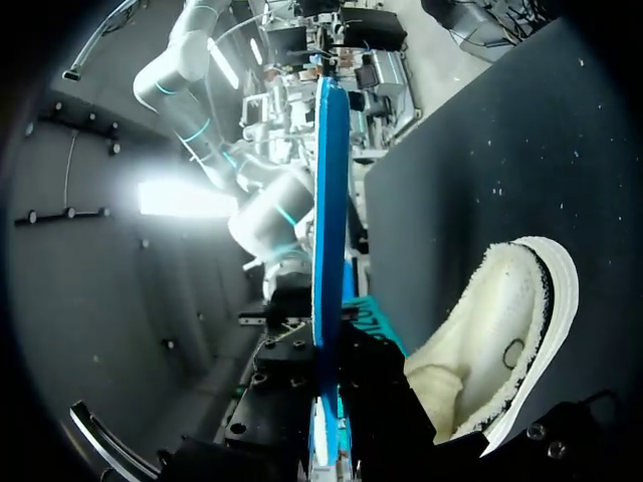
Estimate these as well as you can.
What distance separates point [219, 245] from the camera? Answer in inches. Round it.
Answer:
Approximately 148 inches.
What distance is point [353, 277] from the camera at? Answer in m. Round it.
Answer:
It's about 1.46 meters away.
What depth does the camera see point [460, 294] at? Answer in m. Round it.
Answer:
Maybe 0.20 meters.
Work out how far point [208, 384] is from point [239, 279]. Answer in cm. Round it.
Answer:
It comes to 246 centimeters.
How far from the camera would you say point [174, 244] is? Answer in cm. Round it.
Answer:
Looks like 248 centimeters.
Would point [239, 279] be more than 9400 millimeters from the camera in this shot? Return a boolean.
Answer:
false
